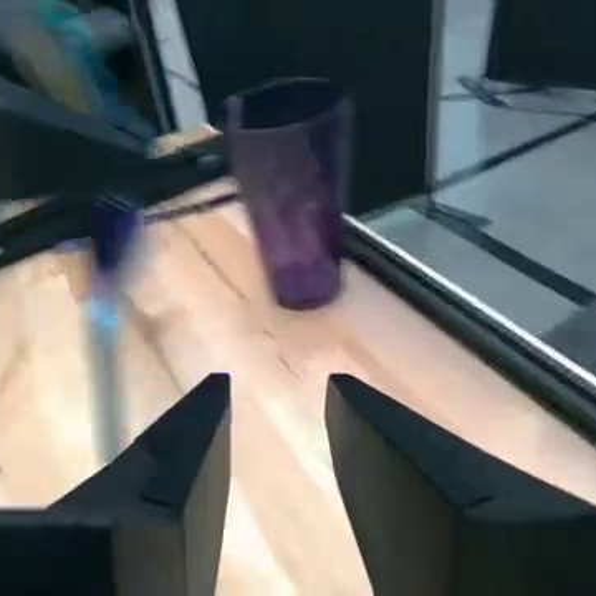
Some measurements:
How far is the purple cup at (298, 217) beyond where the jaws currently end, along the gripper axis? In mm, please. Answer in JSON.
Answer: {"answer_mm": 275}
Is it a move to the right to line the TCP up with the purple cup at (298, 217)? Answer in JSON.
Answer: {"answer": true}
